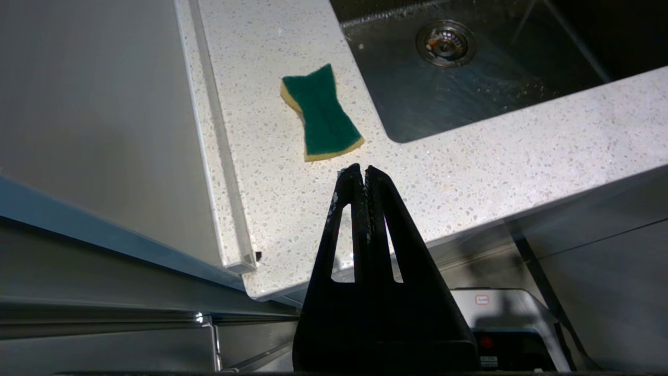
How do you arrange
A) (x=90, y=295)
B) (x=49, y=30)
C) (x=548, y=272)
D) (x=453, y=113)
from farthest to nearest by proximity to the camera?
(x=548, y=272)
(x=453, y=113)
(x=90, y=295)
(x=49, y=30)

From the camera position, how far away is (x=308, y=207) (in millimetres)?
317

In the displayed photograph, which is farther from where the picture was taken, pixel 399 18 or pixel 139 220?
pixel 399 18

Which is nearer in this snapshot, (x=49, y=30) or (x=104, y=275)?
(x=49, y=30)

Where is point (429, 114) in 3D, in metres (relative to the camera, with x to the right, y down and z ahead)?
(0.169, -0.141, 0.614)

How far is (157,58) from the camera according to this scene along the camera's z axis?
25.0 cm

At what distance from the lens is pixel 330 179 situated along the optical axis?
0.327m

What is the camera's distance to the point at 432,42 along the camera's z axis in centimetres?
68.2

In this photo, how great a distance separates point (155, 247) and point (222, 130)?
0.187 metres

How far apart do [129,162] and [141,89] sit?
0.066m

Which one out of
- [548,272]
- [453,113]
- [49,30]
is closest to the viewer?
[49,30]

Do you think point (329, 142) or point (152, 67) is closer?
point (152, 67)

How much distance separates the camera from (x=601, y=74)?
636 mm

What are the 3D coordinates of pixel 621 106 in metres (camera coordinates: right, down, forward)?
(0.290, -0.086, 0.344)

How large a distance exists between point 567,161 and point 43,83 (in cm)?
38.2

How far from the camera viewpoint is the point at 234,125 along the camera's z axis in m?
0.353

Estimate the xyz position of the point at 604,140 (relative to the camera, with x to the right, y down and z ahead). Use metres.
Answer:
(0.261, -0.050, 0.330)

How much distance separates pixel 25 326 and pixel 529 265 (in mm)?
1162

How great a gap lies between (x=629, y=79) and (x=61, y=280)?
501 millimetres

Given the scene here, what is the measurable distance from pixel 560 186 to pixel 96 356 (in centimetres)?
37.0

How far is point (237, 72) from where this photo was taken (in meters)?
0.379

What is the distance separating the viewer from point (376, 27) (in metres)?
0.701

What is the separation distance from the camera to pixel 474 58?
2.171 feet
